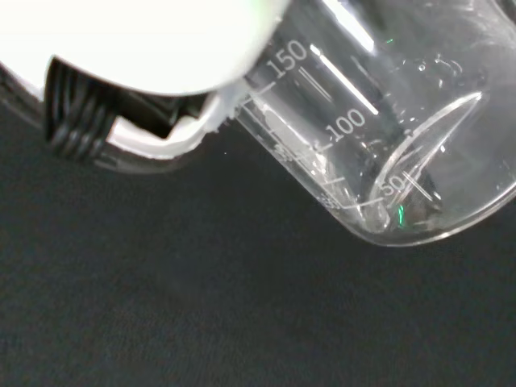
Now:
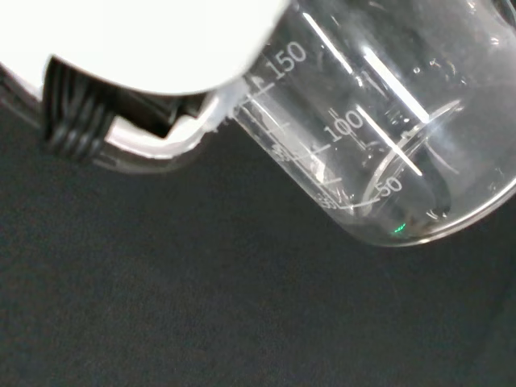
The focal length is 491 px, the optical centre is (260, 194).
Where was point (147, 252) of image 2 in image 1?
[150, 289]
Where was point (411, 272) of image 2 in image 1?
[448, 329]
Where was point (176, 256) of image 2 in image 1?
[180, 295]
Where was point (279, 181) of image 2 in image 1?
[294, 219]
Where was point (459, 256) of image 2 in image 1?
[506, 315]
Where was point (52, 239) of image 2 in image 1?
[56, 269]
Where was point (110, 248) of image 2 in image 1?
[113, 283]
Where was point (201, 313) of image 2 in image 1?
[204, 359]
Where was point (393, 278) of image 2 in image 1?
[425, 336]
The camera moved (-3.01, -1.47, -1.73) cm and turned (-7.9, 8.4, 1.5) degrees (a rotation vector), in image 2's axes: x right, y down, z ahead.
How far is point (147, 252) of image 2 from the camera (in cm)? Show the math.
In image 1: (150, 289)
Lens distortion: small
Corrected for the turn = (150, 289) rotated by (7.9, -8.4, -1.5) degrees = (76, 227)
Shift in x = 76 - 147 = -71 px
Pixels from centre = 76 - 260 = -184 px
Depth = (focal length * move right - pixels from centre * move ahead) / shift = (491 * (-3.01) - (-184) * (-1.73)) / (-71) = (-1477.91 - 318.32) / (-71) = -1796.23 / (-71) = 25.3 cm
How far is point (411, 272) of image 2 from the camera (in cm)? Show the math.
In image 1: (448, 329)
Lens distortion: small
Corrected for the turn = (448, 329) rotated by (7.9, -8.4, -1.5) degrees = (368, 250)
Shift in x = 368 - 411 = -43 px
Pixels from centre = 368 - 260 = 108 px
Depth = (focal length * move right - pixels from centre * move ahead) / shift = (491 * (-3.01) - 108 * (-1.73)) / (-43) = (-1477.91 - (-186.84)) / (-43) = -1291.07 / (-43) = 30.0 cm
